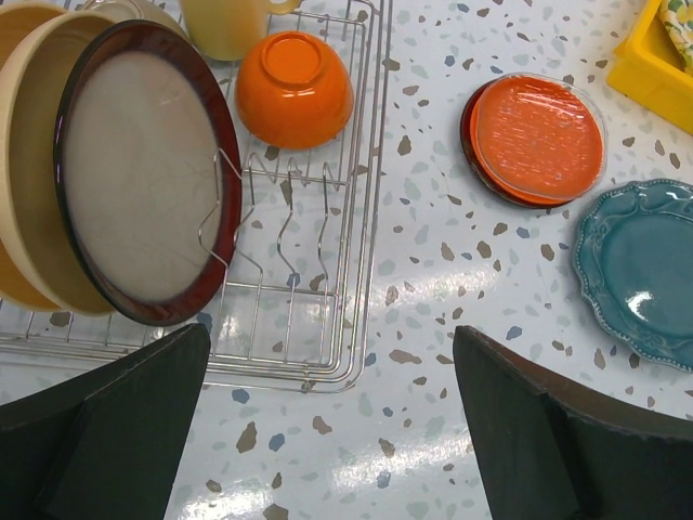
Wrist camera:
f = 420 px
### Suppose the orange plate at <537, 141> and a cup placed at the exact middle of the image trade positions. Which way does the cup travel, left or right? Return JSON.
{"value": "right"}

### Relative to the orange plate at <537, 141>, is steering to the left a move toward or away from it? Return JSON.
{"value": "away from"}

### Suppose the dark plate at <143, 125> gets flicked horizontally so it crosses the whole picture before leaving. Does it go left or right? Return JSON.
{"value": "right"}

